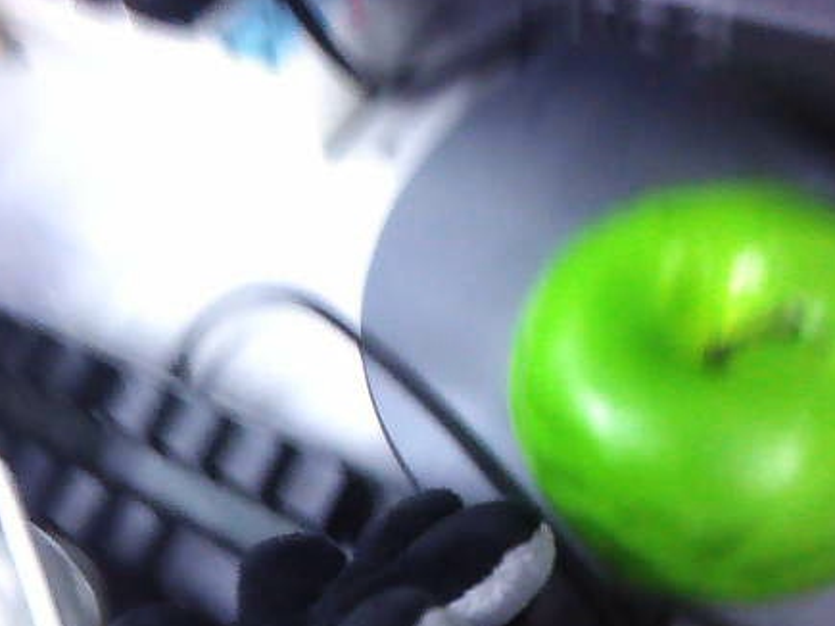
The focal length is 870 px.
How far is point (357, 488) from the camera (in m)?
0.201
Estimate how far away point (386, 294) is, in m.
0.261
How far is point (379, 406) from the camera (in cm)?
24.6
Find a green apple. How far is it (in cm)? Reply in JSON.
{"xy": [726, 358], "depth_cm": 14.8}
